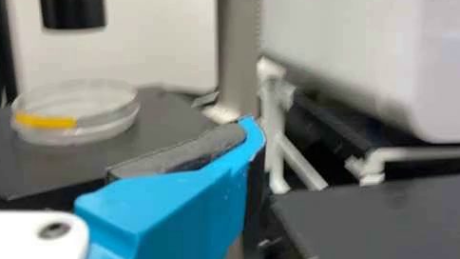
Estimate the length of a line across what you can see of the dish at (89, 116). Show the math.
Physical size ~ 9.0 cm
Edge pixels: (11, 112), (137, 112)
Apparent size = 137 - 11 = 126 px
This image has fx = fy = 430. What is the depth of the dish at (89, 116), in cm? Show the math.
Depth = focal length * physical size / apparent size = 430 * 9.0 / 126 = 30.7 cm
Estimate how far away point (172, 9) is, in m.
1.108
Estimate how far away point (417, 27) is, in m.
0.324
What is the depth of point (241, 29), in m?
0.349
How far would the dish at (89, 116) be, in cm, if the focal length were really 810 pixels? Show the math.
Depth = focal length * physical size / apparent size = 810 * 9.0 / 126 = 57.9 cm
